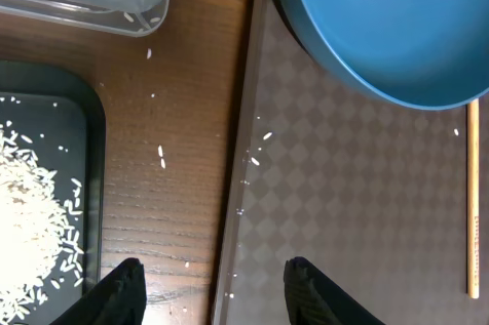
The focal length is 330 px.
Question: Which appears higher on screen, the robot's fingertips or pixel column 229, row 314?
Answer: the robot's fingertips

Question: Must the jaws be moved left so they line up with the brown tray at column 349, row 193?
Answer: no

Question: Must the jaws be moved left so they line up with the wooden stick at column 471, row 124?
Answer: no

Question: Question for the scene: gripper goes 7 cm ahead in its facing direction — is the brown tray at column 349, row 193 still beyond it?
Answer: yes

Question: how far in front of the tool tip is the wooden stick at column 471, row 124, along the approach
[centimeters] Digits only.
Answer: 18.9

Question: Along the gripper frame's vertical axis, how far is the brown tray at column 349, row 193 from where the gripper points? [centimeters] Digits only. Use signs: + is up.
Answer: -6.0

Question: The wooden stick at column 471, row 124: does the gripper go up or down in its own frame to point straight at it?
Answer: down

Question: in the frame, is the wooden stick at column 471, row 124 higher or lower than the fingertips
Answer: higher

